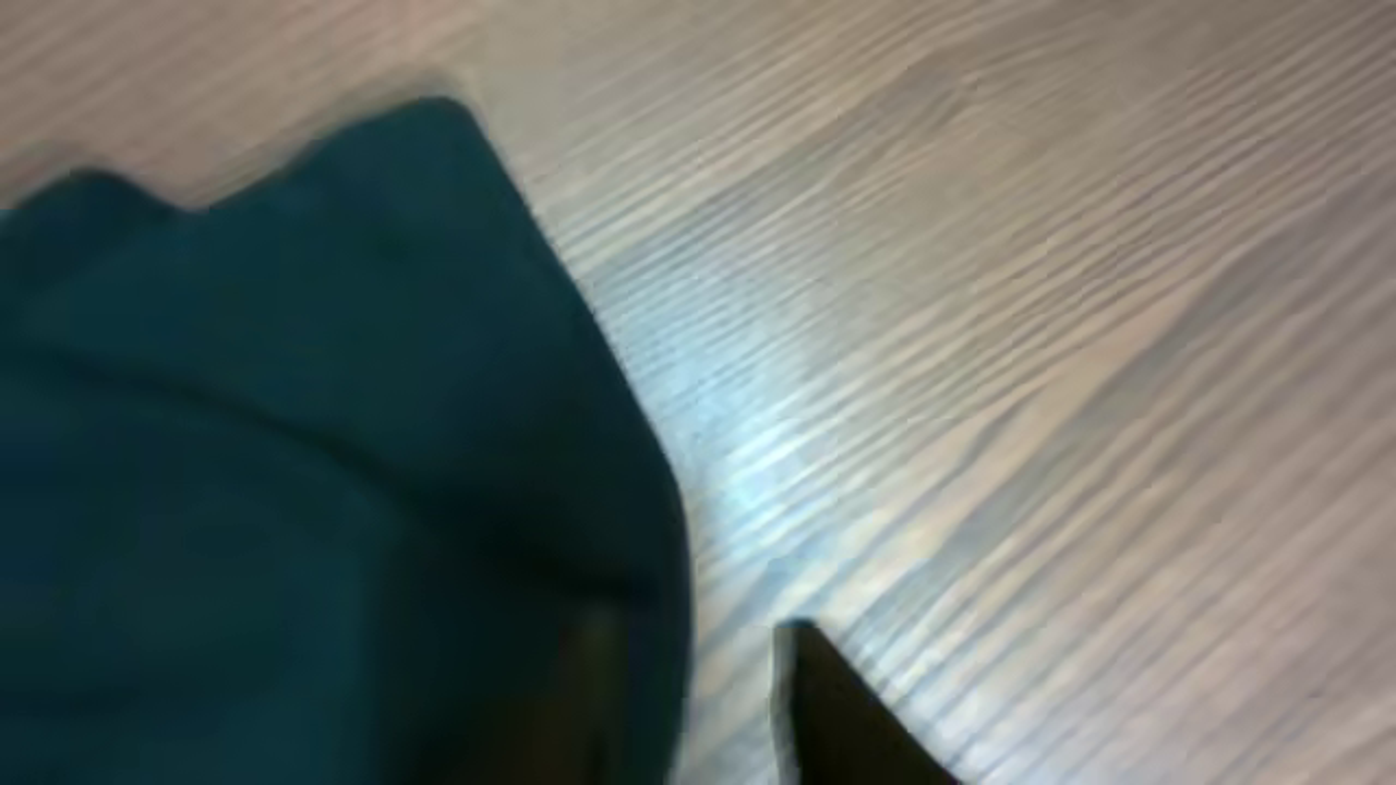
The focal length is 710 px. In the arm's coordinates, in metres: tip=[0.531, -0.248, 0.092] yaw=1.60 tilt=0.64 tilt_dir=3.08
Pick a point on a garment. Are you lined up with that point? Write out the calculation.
Garment: pixel (337, 480)
Where the gripper would land, going straight down: (671, 585)
Offset right in the picture ≈ -0.089 m
Offset up in the picture ≈ 0.027 m
Picture right, in the arm's axes = (cos(yaw), sin(yaw)) = (cos(1.60), sin(1.60)) = (-0.029, 1.000)
Picture up, in the arm's axes = (-sin(yaw), cos(yaw)) = (-1.000, -0.029)
Move = offset right * picture right + offset up * picture up = -0.089 * (-0.029, 1.000) + 0.027 * (-1.000, -0.029) = (-0.024, -0.090) m
Goal = tip + move = (0.531, -0.248) + (-0.024, -0.090) = (0.507, -0.338) m
Distance to move = sqrt((-0.024)^2 + (-0.090)^2) = 0.093 m
Lined up (within 0.02 m)? 0.093 >= 0.02, so no
